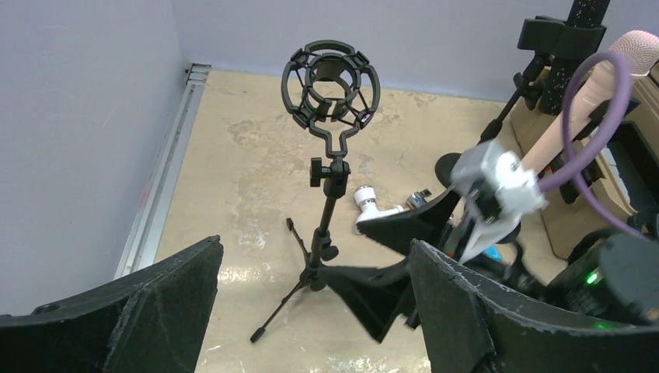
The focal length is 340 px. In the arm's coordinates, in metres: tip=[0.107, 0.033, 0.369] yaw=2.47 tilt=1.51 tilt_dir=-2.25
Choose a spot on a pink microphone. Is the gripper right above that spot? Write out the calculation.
Pink microphone: pixel (637, 44)
Spot straight below the gripper: below the picture
Gap right in the picture ~ 0.325 m
Gap up in the picture ~ 0.255 m
Picture right, in the arm's axes = (cos(yaw), sin(yaw)) = (cos(2.47), sin(2.47)) = (-0.783, 0.622)
Picture up, in the arm's axes = (-sin(yaw), cos(yaw)) = (-0.622, -0.783)
Move = gap right * picture right + gap up * picture up = 0.325 * (-0.783, 0.622) + 0.255 * (-0.622, -0.783) = (-0.413, 0.002) m
New position = tip + move = (0.107, 0.033) + (-0.413, 0.002) = (-0.306, 0.035) m
Length of the move = sqrt((-0.413)**2 + 0.002**2) = 0.413 m
Lined up (within 0.02 m)? 0.413 >= 0.02, so no
